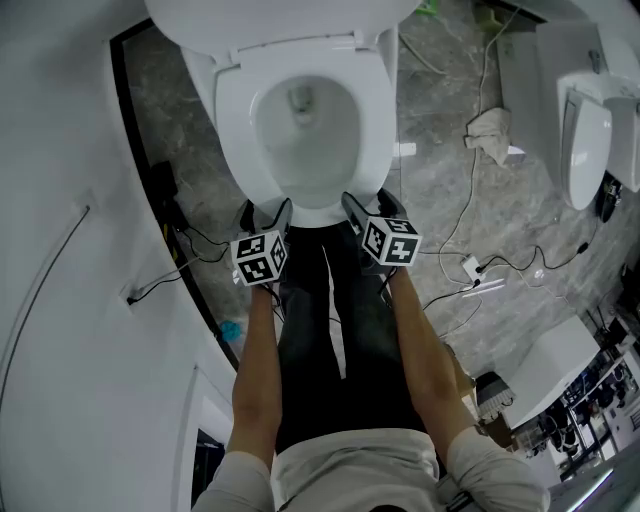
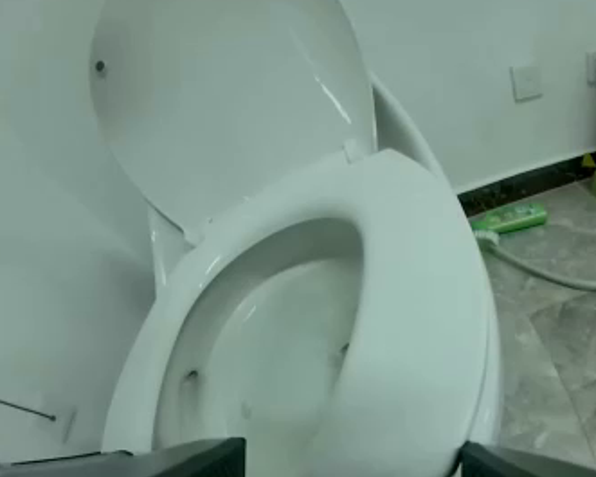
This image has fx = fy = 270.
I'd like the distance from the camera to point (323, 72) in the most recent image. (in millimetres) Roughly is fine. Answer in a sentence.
I'd estimate 318 millimeters.
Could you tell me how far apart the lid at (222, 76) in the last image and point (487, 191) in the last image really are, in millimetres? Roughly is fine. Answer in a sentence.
That's roughly 734 millimeters.
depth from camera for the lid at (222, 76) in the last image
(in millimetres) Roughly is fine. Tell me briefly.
Depth: 345 millimeters.
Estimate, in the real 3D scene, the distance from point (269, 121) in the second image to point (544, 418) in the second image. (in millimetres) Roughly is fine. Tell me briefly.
Looks like 639 millimeters.
